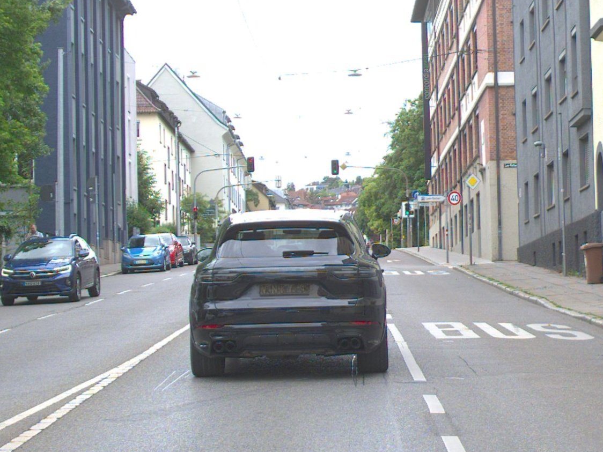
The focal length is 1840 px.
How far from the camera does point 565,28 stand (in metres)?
52.8

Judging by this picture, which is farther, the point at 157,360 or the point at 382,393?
the point at 157,360

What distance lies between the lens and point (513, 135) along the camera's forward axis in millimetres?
73759

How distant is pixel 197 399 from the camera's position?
16642 mm

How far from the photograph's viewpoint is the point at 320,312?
678 inches

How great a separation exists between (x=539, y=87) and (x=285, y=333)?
44150mm

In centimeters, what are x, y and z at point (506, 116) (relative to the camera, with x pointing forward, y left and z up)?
(7386, -825, 438)

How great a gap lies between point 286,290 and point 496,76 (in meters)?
61.3

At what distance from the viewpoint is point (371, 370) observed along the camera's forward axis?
58.7 ft

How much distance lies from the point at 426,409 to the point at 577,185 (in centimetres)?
3274

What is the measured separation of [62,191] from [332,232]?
4331 centimetres

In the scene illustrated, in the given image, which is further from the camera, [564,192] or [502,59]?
[502,59]

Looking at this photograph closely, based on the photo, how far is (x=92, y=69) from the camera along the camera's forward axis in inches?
3039

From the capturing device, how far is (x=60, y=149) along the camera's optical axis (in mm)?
63394

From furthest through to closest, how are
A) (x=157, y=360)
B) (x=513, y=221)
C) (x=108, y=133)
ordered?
(x=108, y=133)
(x=513, y=221)
(x=157, y=360)

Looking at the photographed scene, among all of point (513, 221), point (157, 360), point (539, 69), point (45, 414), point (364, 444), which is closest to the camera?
point (364, 444)

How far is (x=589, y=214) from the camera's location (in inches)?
1891

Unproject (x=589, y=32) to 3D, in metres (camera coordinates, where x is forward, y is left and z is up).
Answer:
(46.12, -7.25, 4.83)

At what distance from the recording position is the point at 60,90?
203ft

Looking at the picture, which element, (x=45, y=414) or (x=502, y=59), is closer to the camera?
(x=45, y=414)

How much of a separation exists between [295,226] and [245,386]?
1.62 m

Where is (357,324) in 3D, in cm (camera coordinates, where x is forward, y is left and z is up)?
(1728, -53, -92)

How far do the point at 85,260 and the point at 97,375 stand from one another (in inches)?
878
